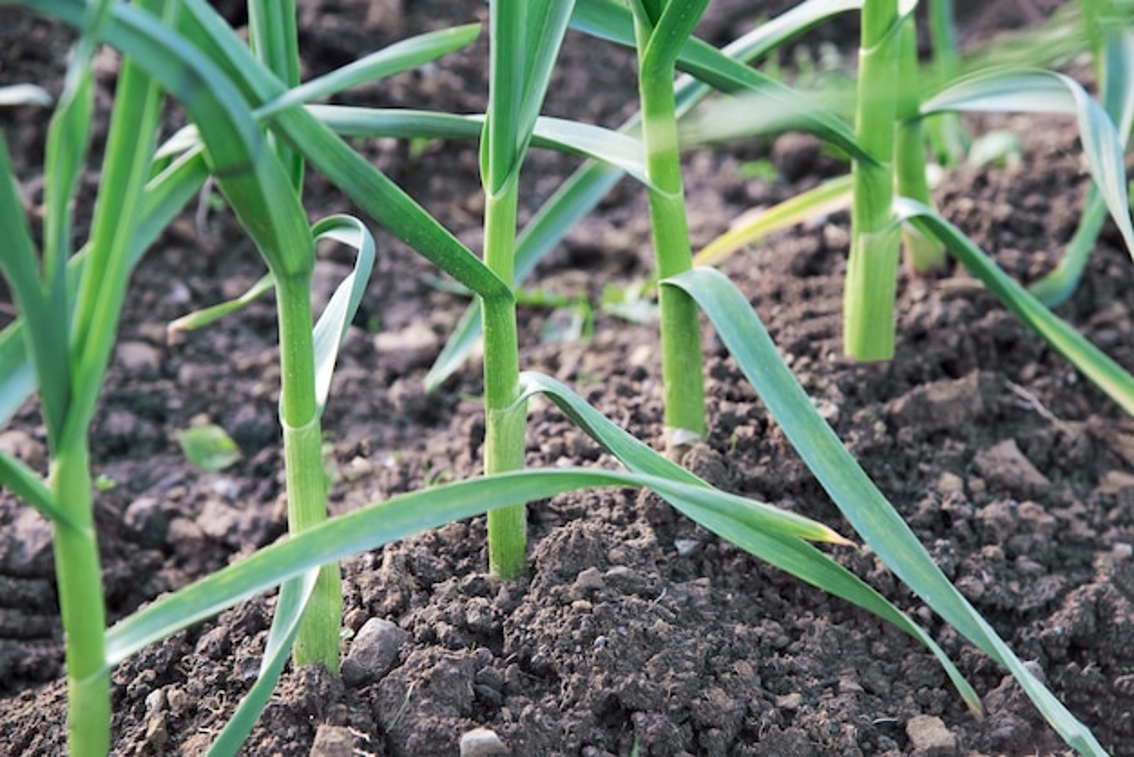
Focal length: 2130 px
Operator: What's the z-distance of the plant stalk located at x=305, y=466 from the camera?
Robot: About 64.3 centimetres from the camera.
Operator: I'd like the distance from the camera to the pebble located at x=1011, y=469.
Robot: About 80.5 centimetres from the camera.
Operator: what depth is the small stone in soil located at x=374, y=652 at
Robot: I'd say 68.2 centimetres.
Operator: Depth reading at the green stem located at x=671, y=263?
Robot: 74.3 centimetres from the camera.
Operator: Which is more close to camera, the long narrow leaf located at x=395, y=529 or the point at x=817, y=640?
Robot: The long narrow leaf located at x=395, y=529 is closer to the camera.
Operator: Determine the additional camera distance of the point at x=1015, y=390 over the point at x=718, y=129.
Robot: The point at x=1015, y=390 is farther by 14.3 centimetres.
